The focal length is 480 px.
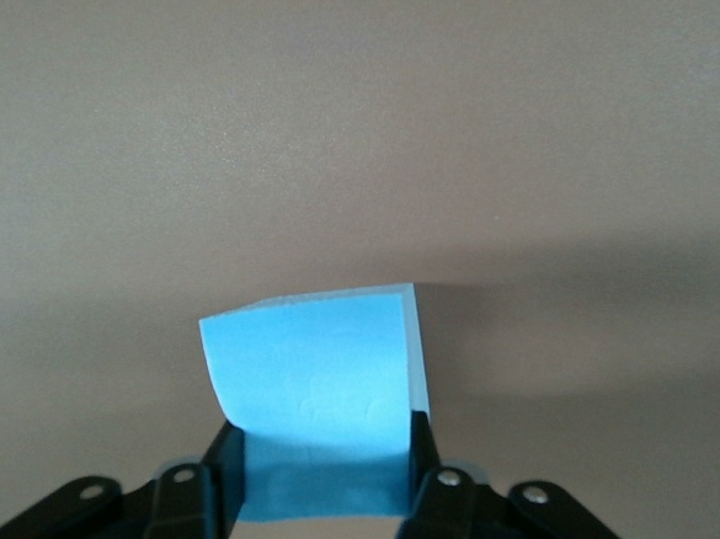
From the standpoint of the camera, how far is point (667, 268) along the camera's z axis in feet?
0.560

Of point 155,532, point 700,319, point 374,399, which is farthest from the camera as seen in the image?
point 700,319

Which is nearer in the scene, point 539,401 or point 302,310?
point 302,310

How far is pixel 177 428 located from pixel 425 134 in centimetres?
16.2

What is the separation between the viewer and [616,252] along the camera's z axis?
0.173 metres

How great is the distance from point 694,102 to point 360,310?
0.139 metres

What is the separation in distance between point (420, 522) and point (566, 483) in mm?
121

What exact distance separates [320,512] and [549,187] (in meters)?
0.132

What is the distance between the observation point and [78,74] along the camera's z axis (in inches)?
7.59

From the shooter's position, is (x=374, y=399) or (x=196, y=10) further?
(x=196, y=10)

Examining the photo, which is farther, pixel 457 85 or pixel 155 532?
pixel 457 85

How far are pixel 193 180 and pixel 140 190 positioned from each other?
0.024m

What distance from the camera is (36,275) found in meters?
0.208

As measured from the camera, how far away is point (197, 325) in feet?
0.657

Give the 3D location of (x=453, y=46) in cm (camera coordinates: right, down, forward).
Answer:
(3.4, -8.1, 17.1)

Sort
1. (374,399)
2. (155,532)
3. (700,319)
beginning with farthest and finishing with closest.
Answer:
1. (700,319)
2. (374,399)
3. (155,532)

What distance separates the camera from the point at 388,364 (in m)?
0.129

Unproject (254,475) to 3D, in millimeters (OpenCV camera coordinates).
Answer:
(-30, 58, 134)

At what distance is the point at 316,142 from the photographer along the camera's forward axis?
0.183 m

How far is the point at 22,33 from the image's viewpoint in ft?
0.636

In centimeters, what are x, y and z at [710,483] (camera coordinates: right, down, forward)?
(13.3, 8.1, 17.9)

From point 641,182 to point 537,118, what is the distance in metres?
0.044

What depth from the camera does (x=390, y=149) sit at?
0.179 metres
